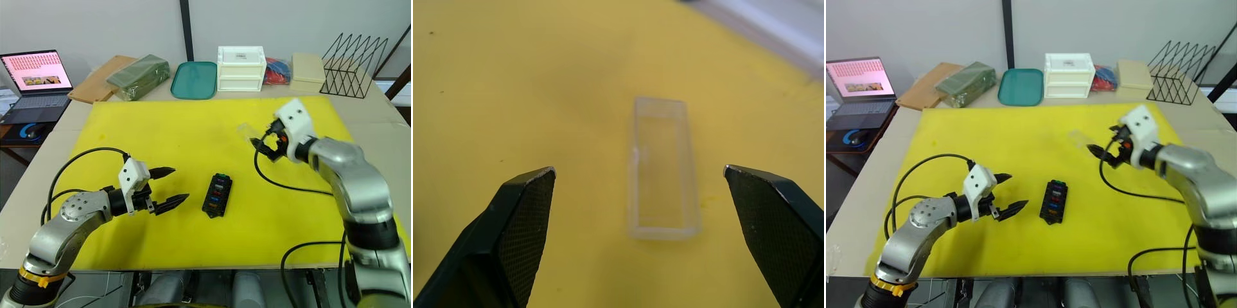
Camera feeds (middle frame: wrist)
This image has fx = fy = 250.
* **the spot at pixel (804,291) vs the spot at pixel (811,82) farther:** The spot at pixel (811,82)
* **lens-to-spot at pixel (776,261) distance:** 71 millimeters
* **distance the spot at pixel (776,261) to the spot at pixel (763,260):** 7 millimeters
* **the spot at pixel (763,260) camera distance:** 77 millimeters
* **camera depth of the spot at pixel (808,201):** 66 millimeters
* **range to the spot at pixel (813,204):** 65 millimeters
